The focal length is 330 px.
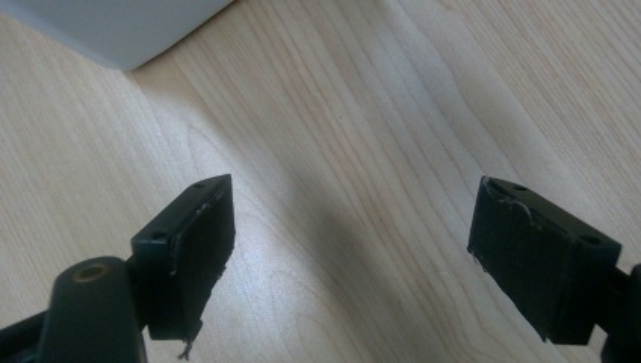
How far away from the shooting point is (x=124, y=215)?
0.150 metres

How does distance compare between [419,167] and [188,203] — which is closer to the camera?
[188,203]

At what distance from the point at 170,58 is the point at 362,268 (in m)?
0.131

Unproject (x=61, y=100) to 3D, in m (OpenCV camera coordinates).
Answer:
(-0.123, -0.038, 0.155)

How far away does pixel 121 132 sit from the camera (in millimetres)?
152

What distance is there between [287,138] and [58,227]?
114 millimetres

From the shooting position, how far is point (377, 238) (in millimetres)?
143

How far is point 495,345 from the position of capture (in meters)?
0.137

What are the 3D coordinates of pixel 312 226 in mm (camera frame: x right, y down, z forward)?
(-3, 20, 144)

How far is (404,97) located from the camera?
5.76 inches

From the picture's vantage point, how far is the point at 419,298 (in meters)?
0.140

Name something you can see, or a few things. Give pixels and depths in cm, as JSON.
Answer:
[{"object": "wooden table", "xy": [392, 114], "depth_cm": 14.6}]

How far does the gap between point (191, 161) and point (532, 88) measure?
156mm

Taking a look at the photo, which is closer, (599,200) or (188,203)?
(188,203)

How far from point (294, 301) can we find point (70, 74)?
0.150 m

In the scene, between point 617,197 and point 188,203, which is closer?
point 188,203

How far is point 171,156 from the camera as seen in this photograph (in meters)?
0.150

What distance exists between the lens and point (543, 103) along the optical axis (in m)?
0.143
